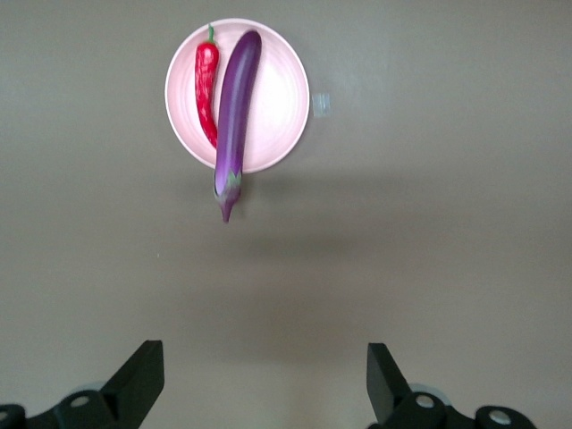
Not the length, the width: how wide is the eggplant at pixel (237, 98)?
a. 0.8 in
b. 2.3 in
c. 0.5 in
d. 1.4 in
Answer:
d
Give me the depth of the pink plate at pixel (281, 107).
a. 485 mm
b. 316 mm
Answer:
a
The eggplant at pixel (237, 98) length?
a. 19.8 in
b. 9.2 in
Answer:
b
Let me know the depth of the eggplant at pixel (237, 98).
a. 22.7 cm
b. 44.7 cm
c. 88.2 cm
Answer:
b
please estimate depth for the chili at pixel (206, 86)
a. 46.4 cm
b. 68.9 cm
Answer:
a
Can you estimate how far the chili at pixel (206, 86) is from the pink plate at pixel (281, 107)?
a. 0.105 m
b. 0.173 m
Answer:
a
